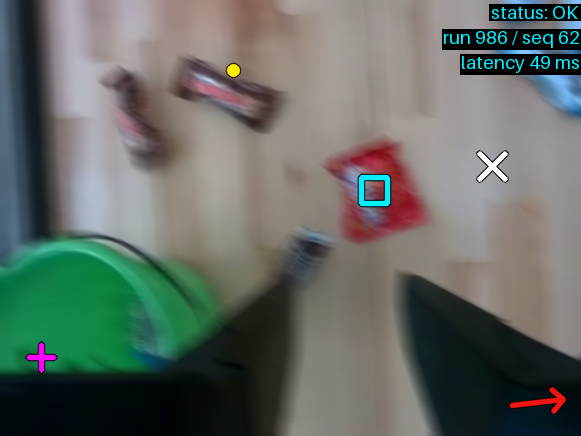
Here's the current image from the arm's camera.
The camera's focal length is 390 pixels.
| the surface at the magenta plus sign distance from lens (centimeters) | 33.4 |
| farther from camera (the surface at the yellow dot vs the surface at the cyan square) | surface at the yellow dot |
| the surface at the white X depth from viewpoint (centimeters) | 32.4 |
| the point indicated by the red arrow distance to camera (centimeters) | 4.5 |
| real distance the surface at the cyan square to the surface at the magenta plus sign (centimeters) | 31.1 |
